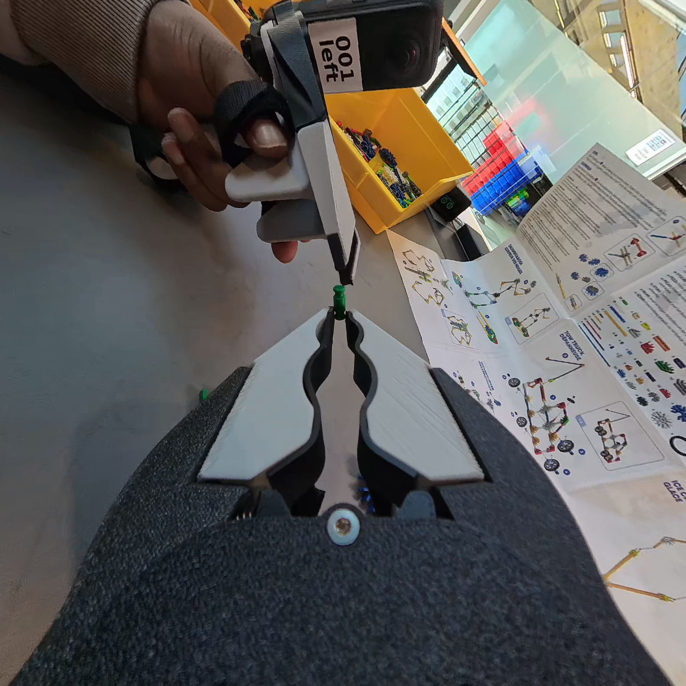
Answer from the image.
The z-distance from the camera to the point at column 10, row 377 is 5 in.
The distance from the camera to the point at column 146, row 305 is 6 in.
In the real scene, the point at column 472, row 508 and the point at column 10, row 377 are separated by 7 in, point to point.
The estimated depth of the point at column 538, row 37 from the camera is 150 in.
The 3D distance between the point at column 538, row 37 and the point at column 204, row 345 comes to 239 in.
